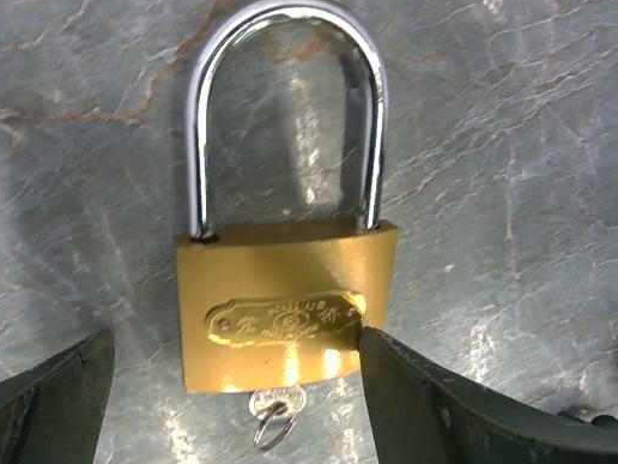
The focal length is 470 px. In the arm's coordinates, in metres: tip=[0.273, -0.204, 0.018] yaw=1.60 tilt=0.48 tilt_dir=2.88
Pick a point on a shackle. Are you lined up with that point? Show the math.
Shackle: at (265, 12)
Where the gripper would land: (236, 342)
Offset right in the image ~ 0.008 m
Offset up in the image ~ 0.092 m
Image right, in the arm's axes = (cos(yaw), sin(yaw)) = (cos(1.60), sin(1.60)) = (-0.029, 1.000)
Image up, in the arm's axes = (-sin(yaw), cos(yaw)) = (-1.000, -0.029)
Move = offset right * image right + offset up * image up = 0.008 * (-0.029, 1.000) + 0.092 * (-1.000, -0.029) = (-0.092, 0.005) m
New position = tip + move = (0.273, -0.204) + (-0.092, 0.005) = (0.181, -0.199) m
Distance to move = sqrt((-0.092)**2 + 0.005**2) = 0.092 m
Lined up (within 0.02 m)? 0.092 >= 0.02, so no
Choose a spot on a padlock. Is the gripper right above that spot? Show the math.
Padlock: at (276, 296)
Where the gripper would land: (236, 342)
Offset right in the image ~ 0.010 m
Offset up in the image ~ 0.020 m
Image right, in the arm's axes = (cos(yaw), sin(yaw)) = (cos(1.60), sin(1.60)) = (-0.029, 1.000)
Image up, in the arm's axes = (-sin(yaw), cos(yaw)) = (-1.000, -0.029)
Move = offset right * image right + offset up * image up = 0.010 * (-0.029, 1.000) + 0.020 * (-1.000, -0.029) = (-0.020, 0.009) m
New position = tip + move = (0.273, -0.204) + (-0.020, 0.009) = (0.253, -0.195) m
Distance to move = sqrt((-0.020)**2 + 0.009**2) = 0.022 m
Lined up (within 0.02 m)? 0.022 >= 0.02, so no
